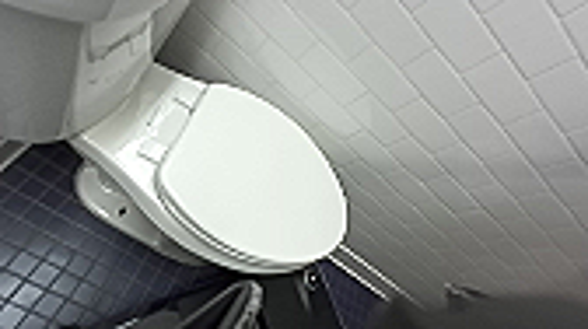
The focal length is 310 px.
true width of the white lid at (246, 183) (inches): 16.3
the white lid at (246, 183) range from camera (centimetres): 63.9
